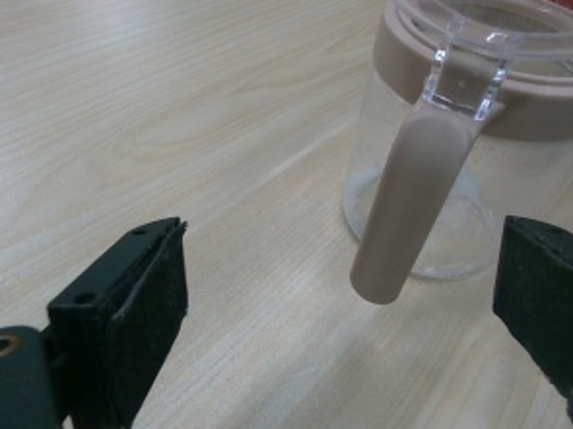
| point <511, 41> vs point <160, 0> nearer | point <511, 41> |
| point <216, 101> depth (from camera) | 25.4 cm |
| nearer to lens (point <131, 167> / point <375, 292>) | point <375, 292> |
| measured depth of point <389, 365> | 15.1 cm |
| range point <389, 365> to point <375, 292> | 3.5 cm |
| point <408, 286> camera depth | 17.4 cm |
